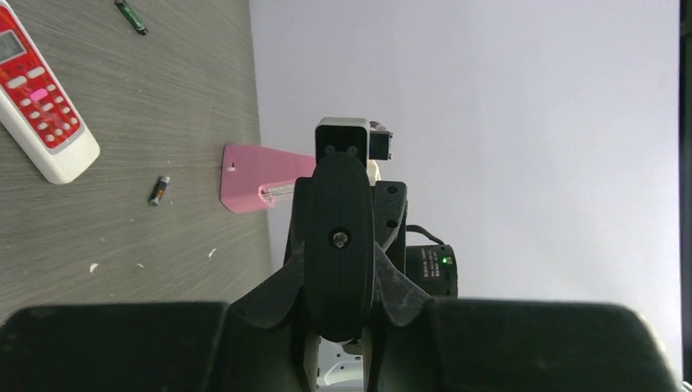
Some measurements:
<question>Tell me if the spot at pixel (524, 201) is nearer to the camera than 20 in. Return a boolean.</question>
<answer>False</answer>
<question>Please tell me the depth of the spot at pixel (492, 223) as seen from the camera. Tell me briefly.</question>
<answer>Roughly 32.8 in.</answer>
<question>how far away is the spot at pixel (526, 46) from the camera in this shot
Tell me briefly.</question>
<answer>Depth: 31.2 in.</answer>
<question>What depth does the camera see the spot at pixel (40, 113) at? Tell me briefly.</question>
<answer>10.7 in, roughly.</answer>
